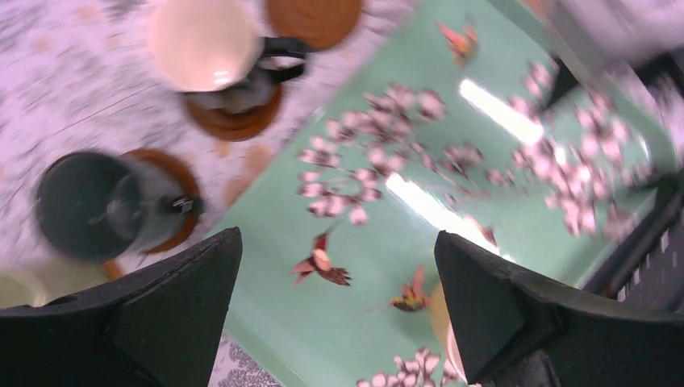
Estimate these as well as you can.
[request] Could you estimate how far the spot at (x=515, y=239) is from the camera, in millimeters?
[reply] 356
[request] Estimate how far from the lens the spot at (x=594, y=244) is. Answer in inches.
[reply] 14.0
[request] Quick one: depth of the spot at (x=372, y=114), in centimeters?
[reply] 36.2
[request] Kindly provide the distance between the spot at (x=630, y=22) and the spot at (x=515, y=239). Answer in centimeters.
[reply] 28.0
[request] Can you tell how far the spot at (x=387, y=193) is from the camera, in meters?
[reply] 0.358
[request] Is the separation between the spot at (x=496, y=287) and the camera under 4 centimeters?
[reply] No
